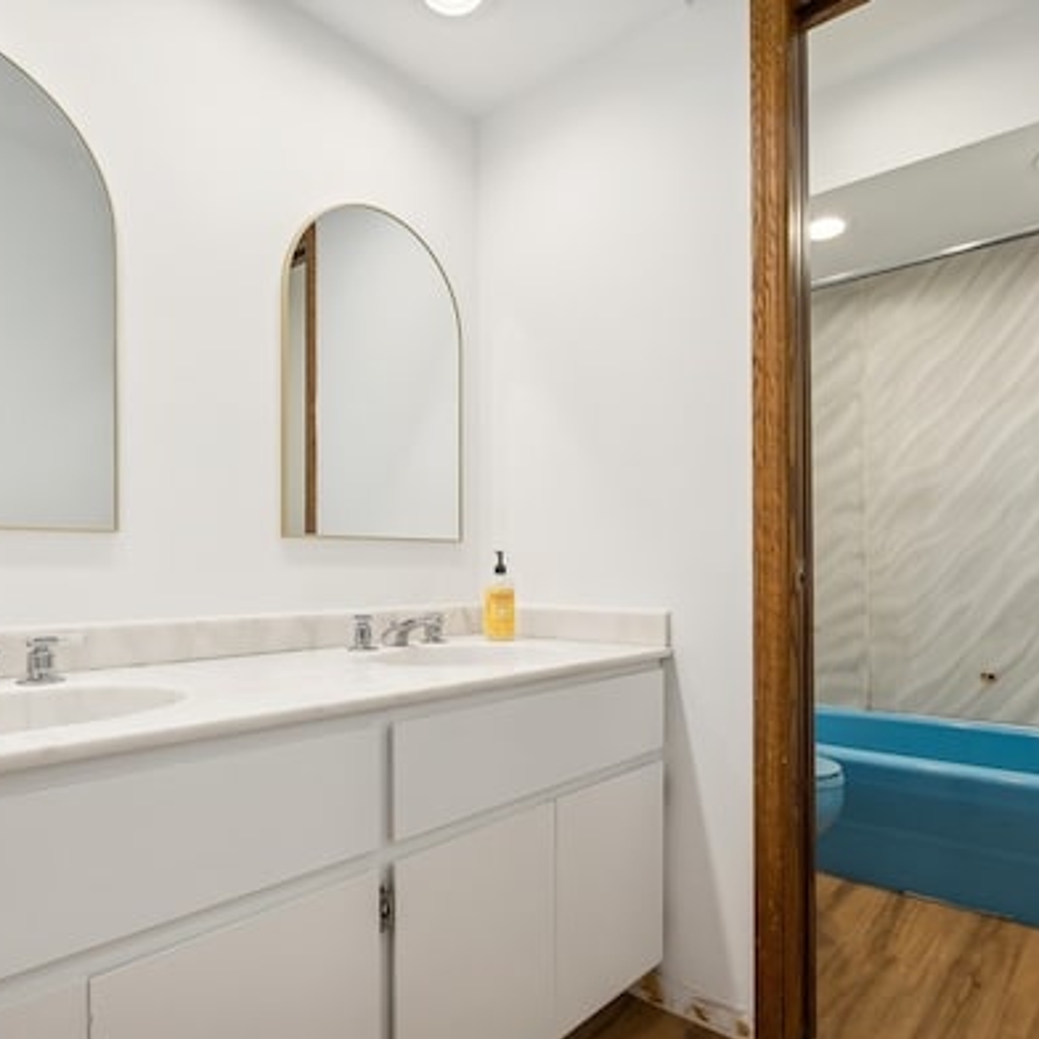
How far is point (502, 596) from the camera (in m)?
1.864
